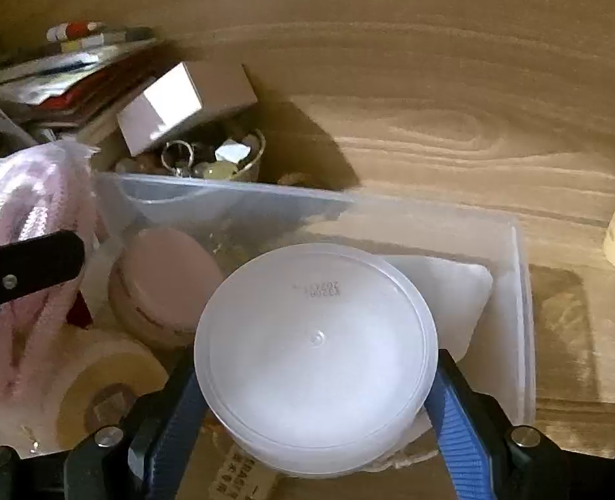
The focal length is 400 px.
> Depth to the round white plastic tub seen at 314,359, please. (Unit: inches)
3.8 in
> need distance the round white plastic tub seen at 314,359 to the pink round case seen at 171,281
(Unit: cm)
11.5 cm
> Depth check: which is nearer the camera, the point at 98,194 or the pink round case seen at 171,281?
the pink round case seen at 171,281
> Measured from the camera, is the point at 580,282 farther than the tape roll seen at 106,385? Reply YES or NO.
YES
